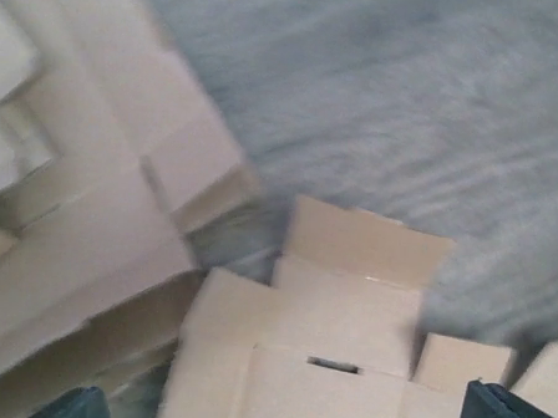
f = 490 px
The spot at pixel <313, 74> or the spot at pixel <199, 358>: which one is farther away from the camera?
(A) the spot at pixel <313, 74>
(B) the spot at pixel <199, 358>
A
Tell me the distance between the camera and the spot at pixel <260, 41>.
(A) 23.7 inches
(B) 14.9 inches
B
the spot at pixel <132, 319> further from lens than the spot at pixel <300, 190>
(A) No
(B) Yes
A
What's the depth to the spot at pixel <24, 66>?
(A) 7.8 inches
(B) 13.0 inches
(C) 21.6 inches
B
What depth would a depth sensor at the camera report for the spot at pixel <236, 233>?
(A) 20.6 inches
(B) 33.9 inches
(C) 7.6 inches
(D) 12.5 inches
D
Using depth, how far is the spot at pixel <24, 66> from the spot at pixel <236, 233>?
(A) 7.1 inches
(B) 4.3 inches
A
